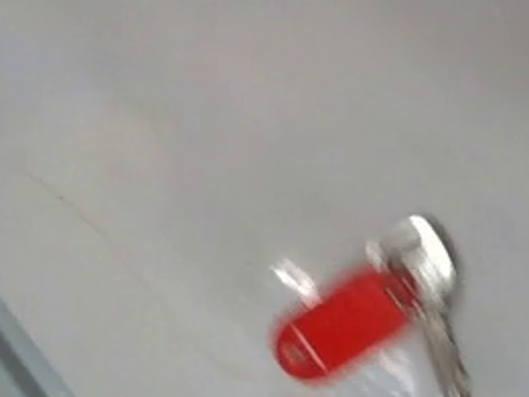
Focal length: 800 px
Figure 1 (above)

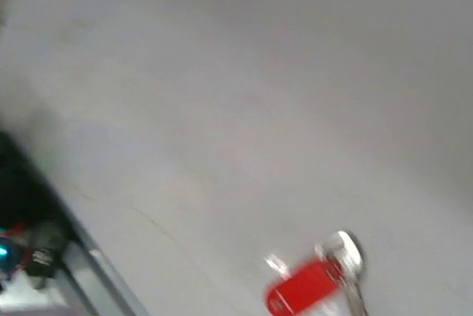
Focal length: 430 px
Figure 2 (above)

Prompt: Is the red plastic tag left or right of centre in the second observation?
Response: Right

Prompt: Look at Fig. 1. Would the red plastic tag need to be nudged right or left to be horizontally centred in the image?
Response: Left

